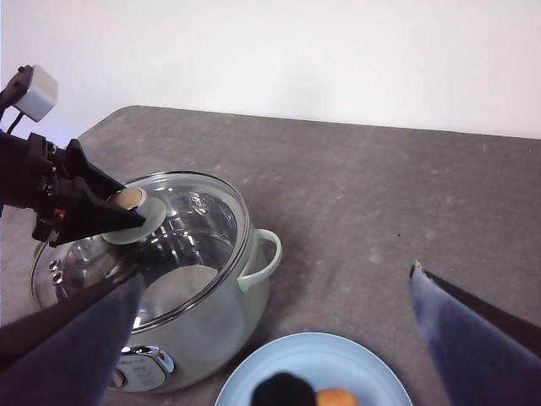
the lid seen at 183,258 distance along gripper axis (centimeters):
36.1
jaws-to-plate seen at 325,359 translation (centimeters):
right by 5.4 / down by 24.3 / forward by 21.5
fingertip-to-lid seen at 183,258 lateral offset (centimeters):
left by 13.3
